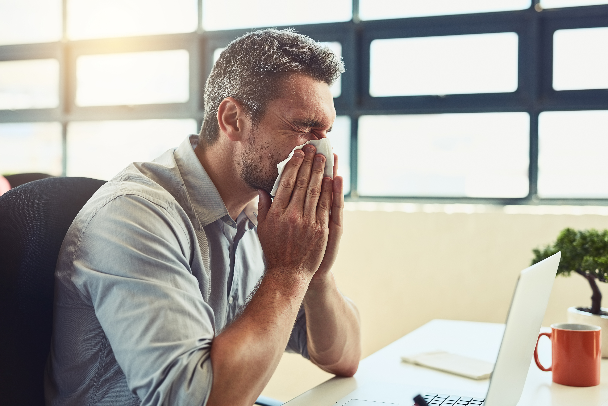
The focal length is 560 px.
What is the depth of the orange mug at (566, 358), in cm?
110.5
